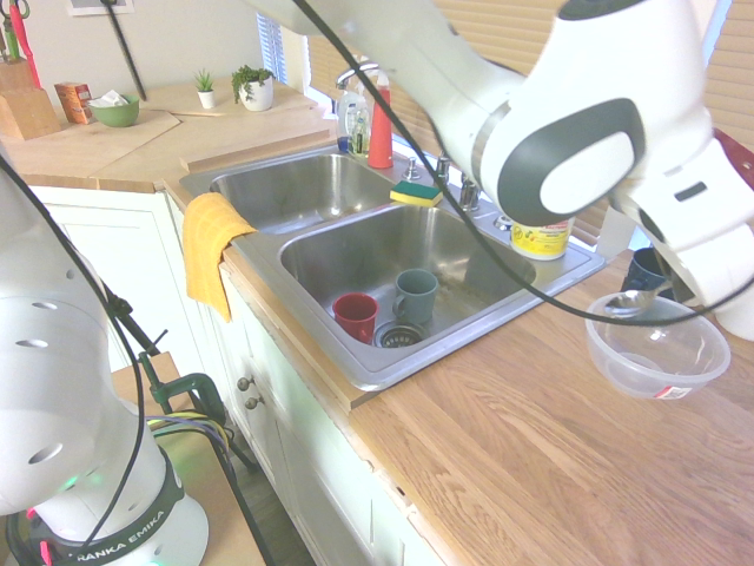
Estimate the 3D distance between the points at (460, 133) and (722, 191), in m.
0.200
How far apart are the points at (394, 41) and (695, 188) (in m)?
0.254
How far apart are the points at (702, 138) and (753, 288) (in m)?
0.125
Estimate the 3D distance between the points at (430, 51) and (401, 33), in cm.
3.0
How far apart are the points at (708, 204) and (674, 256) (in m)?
0.083
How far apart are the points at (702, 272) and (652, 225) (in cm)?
5.1
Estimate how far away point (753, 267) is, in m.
0.349
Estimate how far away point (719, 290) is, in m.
0.362
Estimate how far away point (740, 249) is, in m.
0.343
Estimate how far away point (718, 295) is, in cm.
36.6
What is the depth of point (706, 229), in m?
0.337
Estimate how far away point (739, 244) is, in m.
0.342
